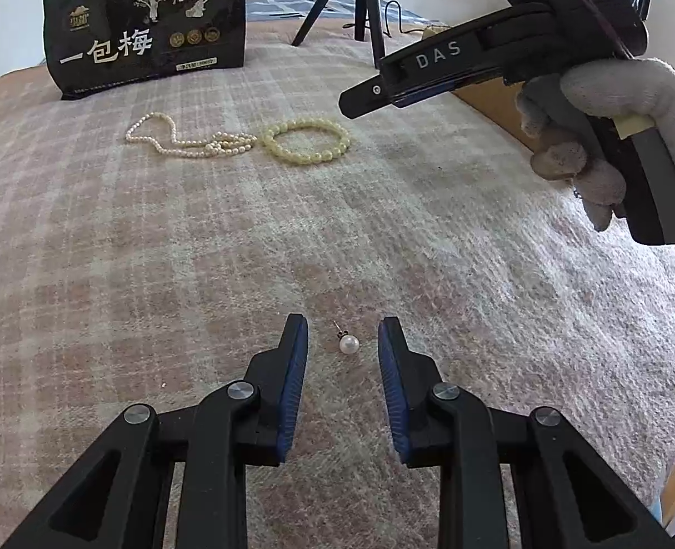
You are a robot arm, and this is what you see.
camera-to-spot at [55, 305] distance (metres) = 0.134
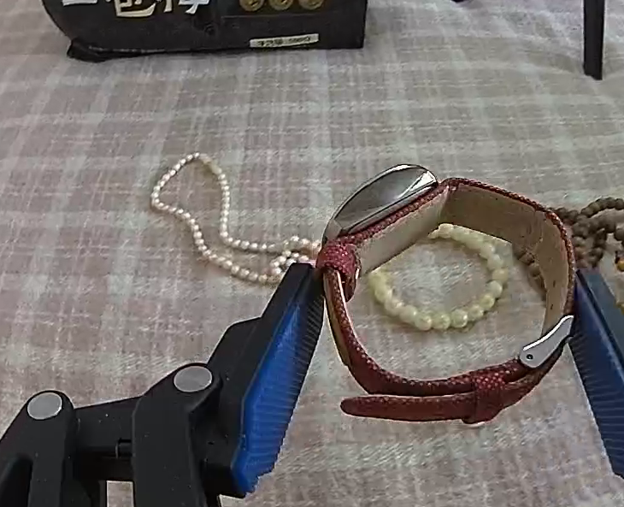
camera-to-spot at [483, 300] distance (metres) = 0.221
